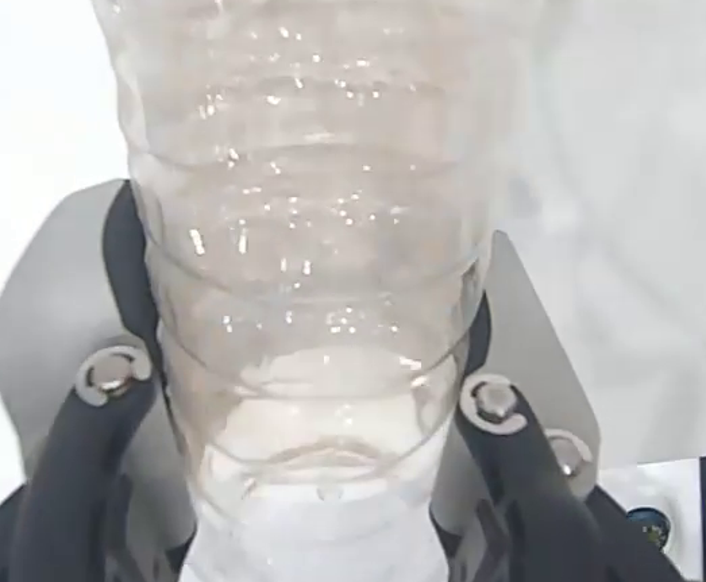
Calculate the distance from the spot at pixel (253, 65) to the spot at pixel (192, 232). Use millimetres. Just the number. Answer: 26
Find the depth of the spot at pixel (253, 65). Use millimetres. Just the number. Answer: 80
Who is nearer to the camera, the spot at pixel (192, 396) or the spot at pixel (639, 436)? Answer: spot at pixel (192, 396)
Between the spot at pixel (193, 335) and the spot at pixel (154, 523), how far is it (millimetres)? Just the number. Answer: 28
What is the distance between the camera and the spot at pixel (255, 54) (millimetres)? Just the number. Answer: 80
